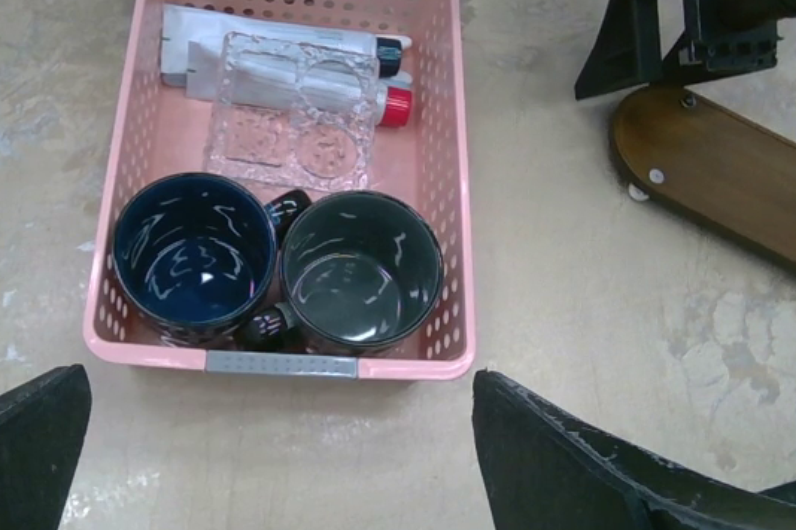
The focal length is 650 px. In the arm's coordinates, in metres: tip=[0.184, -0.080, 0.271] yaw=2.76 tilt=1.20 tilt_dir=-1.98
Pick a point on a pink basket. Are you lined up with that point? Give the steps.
Pink basket: pixel (401, 0)
Going straight down, the gripper lands at: (260, 467)
Error right in the image ≈ 0.092 m
Error up in the image ≈ 0.322 m
Image right, in the arm's axes = (cos(yaw), sin(yaw)) = (cos(2.76), sin(2.76)) = (-0.928, 0.372)
Image up, in the arm's axes = (-sin(yaw), cos(yaw)) = (-0.372, -0.928)
Move = error right * image right + error up * image up = 0.092 * (-0.928, 0.372) + 0.322 * (-0.372, -0.928) = (-0.205, -0.265) m
Goal = tip + move = (0.184, -0.080) + (-0.205, -0.265) = (-0.021, -0.345) m
Distance to move = sqrt((-0.205)^2 + (-0.265)^2) = 0.335 m
Lined up (within 0.02 m)? 0.335 >= 0.02, so no
